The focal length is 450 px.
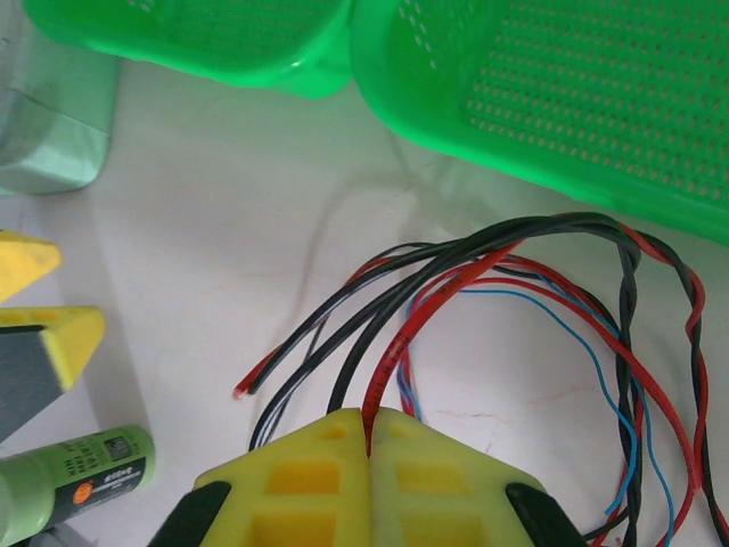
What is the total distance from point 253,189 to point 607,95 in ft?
0.818

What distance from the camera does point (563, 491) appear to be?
257 mm

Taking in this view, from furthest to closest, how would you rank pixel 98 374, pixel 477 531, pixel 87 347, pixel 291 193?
pixel 98 374 → pixel 291 193 → pixel 87 347 → pixel 477 531

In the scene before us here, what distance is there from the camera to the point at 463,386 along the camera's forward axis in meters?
0.281

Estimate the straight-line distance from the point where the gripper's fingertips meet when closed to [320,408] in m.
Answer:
0.225

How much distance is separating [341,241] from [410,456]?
0.826 feet

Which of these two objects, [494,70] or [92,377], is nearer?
[494,70]

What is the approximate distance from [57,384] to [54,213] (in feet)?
0.897

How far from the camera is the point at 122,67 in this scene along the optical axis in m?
0.403

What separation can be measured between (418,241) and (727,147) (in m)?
0.182

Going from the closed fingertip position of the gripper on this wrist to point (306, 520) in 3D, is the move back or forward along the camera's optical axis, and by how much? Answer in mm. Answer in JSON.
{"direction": "back", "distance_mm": 34}

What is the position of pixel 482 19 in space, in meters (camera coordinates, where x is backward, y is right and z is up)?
(-0.289, 0.078, 0.165)

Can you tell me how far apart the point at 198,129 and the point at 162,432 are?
0.805 ft

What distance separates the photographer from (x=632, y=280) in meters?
0.252

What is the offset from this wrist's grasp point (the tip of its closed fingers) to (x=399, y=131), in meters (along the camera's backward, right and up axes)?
(-0.120, 0.016, 0.102)

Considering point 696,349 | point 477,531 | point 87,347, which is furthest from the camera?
point 696,349

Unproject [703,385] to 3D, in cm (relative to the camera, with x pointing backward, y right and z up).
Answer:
(-23.9, 18.4, -6.1)

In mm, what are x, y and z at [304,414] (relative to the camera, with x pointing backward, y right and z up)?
(-312, -40, -98)

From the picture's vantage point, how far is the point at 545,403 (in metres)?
0.265

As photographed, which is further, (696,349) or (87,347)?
(696,349)

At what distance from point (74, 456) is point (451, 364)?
0.838 ft

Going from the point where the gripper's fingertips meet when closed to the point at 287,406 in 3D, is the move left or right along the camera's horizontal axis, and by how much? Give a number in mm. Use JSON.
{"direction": "left", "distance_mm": 54}

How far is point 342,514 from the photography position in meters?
0.058

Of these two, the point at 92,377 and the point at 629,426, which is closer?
the point at 629,426

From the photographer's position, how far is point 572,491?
0.255 metres

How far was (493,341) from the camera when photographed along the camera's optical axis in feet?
0.912

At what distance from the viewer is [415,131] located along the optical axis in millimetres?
209
